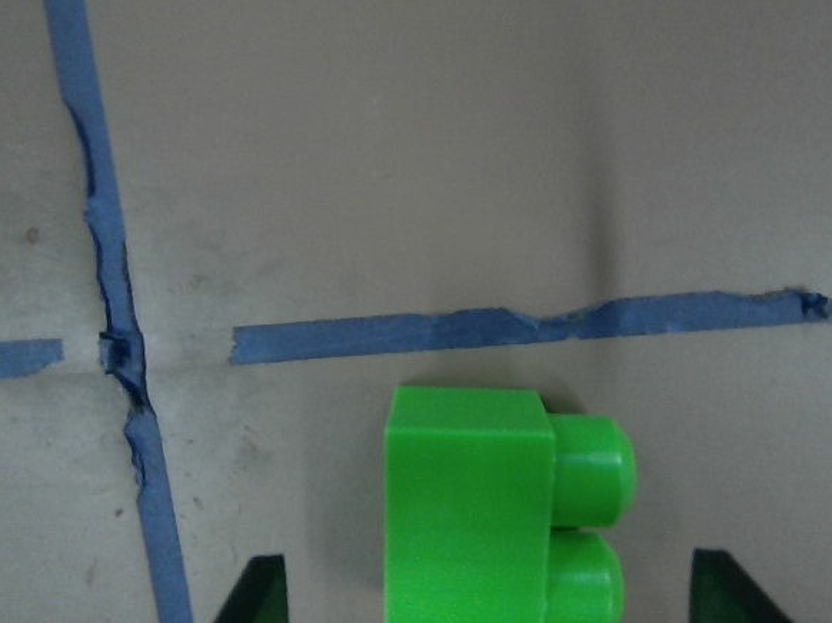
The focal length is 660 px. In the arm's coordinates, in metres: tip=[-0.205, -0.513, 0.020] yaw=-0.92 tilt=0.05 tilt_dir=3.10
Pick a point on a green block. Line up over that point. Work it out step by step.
Green block: at (492, 477)
Where the gripper would land: (484, 567)
Error right in the picture ≈ 0.002 m
Error up in the picture ≈ 0.027 m
Picture right, in the arm's axes = (cos(yaw), sin(yaw)) = (cos(-0.92), sin(-0.92)) = (0.606, -0.796)
Picture up, in the arm's axes = (-sin(yaw), cos(yaw)) = (0.796, 0.606)
Move = error right * picture right + error up * picture up = 0.002 * (0.606, -0.796) + 0.027 * (0.796, 0.606) = (0.023, 0.015) m
Target = tip + move = (-0.205, -0.513) + (0.023, 0.015) = (-0.182, -0.498) m
Length of the move = sqrt(0.023^2 + 0.015^2) = 0.027 m
Lined up before moving (within 0.02 m)? 0.027 >= 0.02, so no
